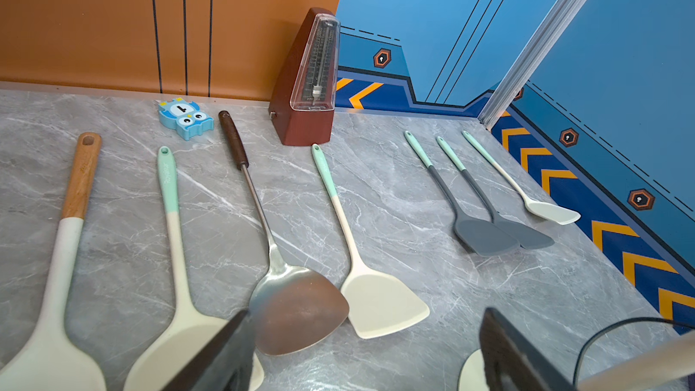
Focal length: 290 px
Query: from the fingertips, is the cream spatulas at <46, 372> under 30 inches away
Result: Yes.
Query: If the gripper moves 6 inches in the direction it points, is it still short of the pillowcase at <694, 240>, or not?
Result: I'd need a view that shows the pillowcase, and this one doesn't.
